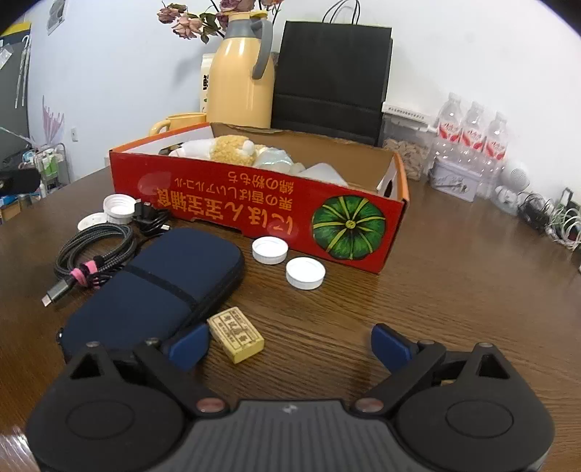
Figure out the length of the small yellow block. Best guess, 1.3 inches.
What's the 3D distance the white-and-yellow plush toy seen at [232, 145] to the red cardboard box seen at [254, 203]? Around 4.3 inches, point to point.
